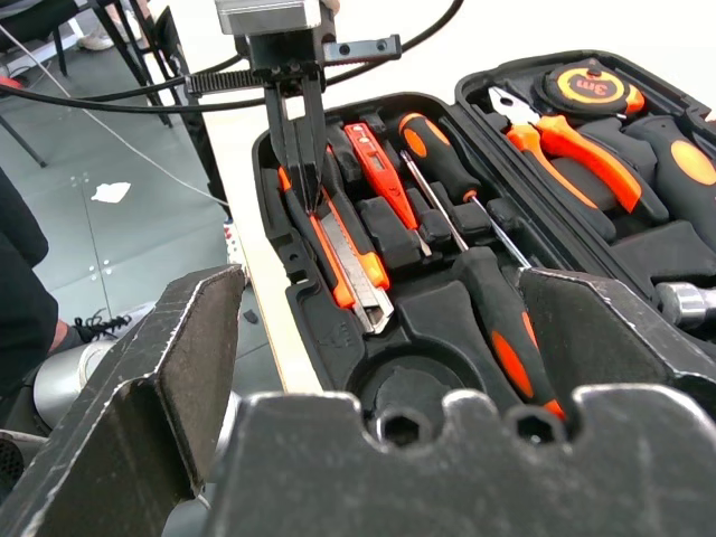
the black tool case at x=319, y=318-the spot at x=586, y=488 closer to camera: The spot at x=586, y=488
the spot at x=550, y=252 camera range: 229 millimeters
camera range to the spot at x=612, y=318: 68 millimeters
distance from camera to the spot at x=233, y=74: 253 millimeters
